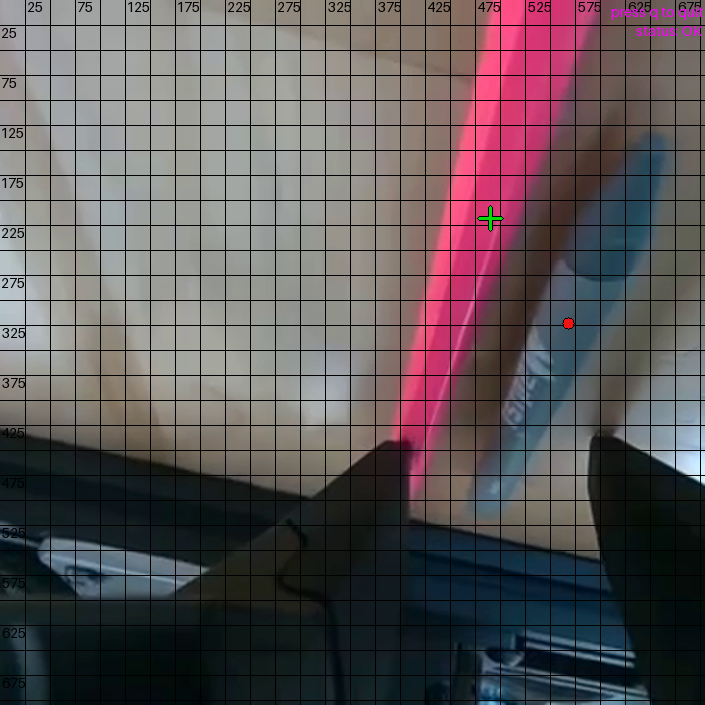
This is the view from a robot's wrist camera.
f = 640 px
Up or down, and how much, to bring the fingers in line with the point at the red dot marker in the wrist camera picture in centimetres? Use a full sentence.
The up/down offset of the point at the red dot marker from the tool axis, in the tool frame, is 3.3 centimetres up.
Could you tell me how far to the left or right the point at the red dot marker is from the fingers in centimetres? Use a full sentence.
The sideways correction needed to align the end effector with the point at the red dot marker is 0.5 centimetres right.
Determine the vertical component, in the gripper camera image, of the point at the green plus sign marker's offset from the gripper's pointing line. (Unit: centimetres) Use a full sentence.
To line the gripper up with the point at the green plus sign marker in its own frame, it must move 4.6 centimetres up.
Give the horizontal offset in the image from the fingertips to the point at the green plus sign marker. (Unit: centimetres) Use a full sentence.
The lateral shift required before the jaws line up with the point at the green plus sign marker is 0.5 centimetres left.
